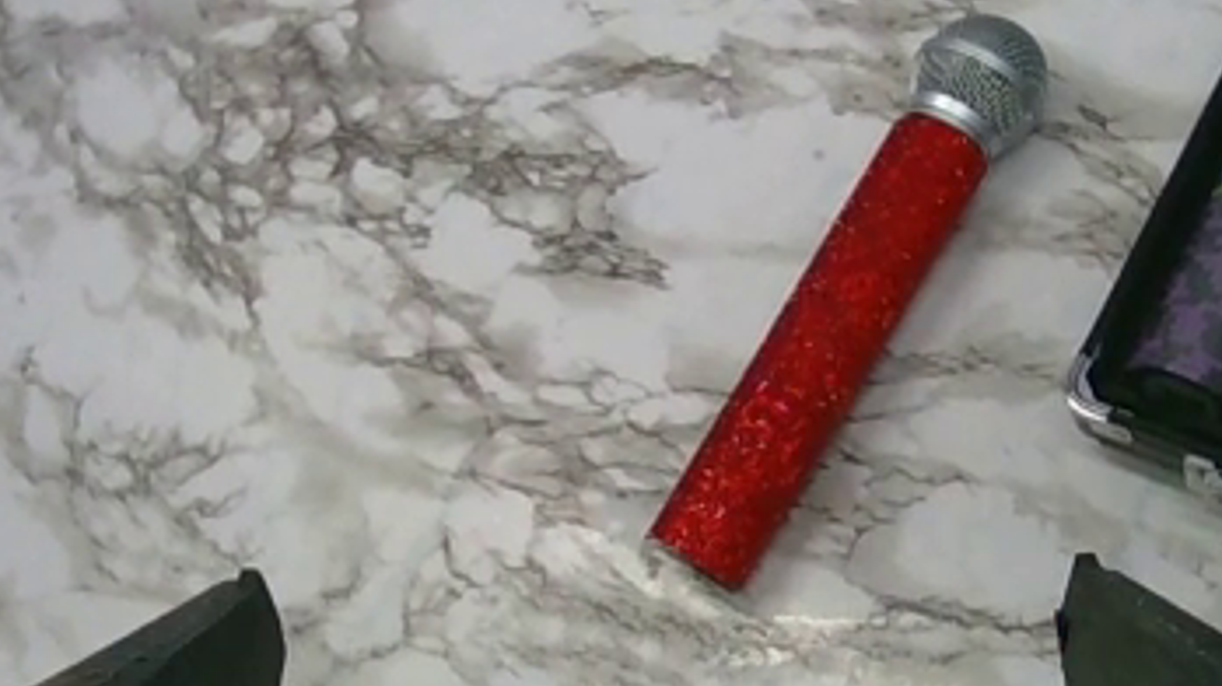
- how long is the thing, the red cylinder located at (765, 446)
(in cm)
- Roughly 18.2cm.
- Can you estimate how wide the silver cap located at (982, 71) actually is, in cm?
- It's about 4.8cm across.
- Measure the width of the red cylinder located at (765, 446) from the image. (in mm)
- The red cylinder located at (765, 446): about 37mm.
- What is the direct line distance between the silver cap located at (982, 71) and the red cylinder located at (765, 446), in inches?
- Around 6.1in, point to point.
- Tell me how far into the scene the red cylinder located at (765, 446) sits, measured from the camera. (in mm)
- Estimated at 477mm.
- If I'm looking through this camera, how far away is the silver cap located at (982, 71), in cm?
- I'd say 49.2cm.
